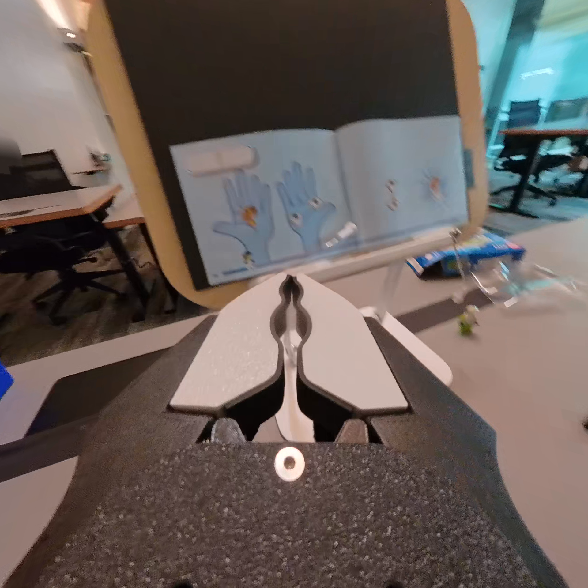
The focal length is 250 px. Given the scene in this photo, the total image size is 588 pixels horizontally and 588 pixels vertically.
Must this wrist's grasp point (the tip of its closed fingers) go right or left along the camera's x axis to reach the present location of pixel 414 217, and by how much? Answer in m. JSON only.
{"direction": "right", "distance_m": 0.116}

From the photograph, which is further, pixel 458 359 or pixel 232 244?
pixel 458 359

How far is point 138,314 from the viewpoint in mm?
1659

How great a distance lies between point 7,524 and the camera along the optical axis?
222 millimetres

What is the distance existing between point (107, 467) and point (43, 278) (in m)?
3.280

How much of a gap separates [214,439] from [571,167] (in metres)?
5.309

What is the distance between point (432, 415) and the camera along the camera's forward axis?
0.205 ft

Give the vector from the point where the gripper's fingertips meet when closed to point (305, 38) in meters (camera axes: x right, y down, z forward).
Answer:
(0.010, -0.192, 0.050)

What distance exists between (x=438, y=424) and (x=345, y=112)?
0.236 meters

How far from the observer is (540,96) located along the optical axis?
4322 mm

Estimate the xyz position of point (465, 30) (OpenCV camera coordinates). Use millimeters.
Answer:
(165, -255, 238)

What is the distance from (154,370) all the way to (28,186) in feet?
8.533

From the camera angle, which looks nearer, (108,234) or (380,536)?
(380,536)

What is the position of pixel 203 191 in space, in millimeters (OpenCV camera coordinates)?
(-68, -77, 185)

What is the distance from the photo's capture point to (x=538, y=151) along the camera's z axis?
237.7cm

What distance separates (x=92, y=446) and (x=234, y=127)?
0.206 metres

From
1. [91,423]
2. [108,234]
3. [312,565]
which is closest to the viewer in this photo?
[312,565]

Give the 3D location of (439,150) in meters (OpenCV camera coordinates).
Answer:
(0.141, -0.139, 0.239)

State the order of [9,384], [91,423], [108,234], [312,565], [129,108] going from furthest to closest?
[108,234], [9,384], [91,423], [129,108], [312,565]

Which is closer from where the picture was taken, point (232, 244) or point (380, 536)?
point (380, 536)

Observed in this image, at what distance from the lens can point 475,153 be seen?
26.0 cm

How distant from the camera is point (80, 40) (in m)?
3.130

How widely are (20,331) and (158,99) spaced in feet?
7.732

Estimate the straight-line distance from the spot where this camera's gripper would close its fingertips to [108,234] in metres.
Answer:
1.828

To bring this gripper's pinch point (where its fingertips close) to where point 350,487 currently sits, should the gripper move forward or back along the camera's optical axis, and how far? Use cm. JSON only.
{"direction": "back", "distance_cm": 9.8}

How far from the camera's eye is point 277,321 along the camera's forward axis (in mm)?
95

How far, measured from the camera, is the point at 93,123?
3.185 metres
